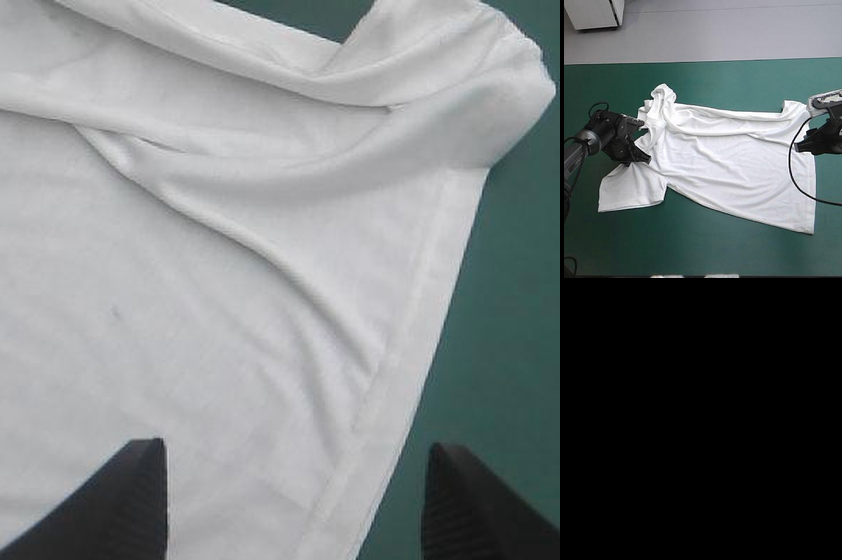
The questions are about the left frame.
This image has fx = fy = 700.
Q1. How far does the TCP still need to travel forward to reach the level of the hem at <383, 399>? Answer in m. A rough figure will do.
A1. 0.18

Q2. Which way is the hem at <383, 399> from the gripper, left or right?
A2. right

